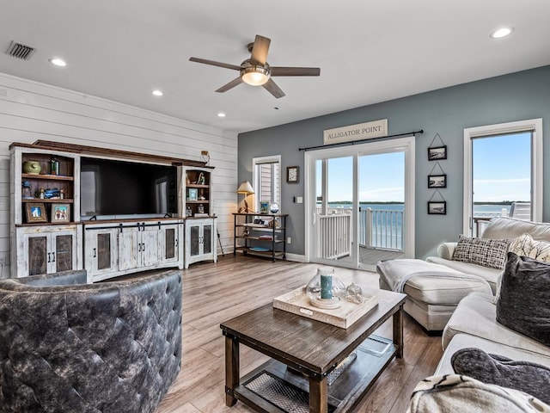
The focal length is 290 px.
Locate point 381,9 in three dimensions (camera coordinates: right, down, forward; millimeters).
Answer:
(863, -1590, 2318)

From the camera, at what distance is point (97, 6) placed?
229cm

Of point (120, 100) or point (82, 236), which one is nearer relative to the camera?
point (82, 236)

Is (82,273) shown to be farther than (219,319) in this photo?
No

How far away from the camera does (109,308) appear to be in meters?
1.26

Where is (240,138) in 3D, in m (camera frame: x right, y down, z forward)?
(-0.78, -1.52, 6.46)

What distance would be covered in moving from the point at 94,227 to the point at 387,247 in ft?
16.7

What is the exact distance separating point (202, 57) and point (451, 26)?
241 cm

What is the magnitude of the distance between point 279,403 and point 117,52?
3.44 m

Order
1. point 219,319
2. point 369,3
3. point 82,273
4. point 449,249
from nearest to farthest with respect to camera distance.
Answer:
point 82,273 → point 369,3 → point 219,319 → point 449,249

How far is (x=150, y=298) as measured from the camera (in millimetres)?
1429

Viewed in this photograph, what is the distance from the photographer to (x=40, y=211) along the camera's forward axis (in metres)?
3.64

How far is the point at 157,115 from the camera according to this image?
5066 millimetres

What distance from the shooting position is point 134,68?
132 inches

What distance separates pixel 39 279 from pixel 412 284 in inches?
106

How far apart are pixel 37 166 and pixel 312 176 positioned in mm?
4063

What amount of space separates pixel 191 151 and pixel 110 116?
1.50 m

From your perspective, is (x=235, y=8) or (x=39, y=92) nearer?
(x=235, y=8)

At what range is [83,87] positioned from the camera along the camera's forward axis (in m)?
3.91

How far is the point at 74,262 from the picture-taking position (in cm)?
364

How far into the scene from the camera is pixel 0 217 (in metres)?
3.51

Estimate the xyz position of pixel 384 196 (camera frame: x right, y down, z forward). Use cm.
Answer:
(185, -17, 486)

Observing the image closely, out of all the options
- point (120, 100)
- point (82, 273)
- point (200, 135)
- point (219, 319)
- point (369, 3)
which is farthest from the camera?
point (200, 135)
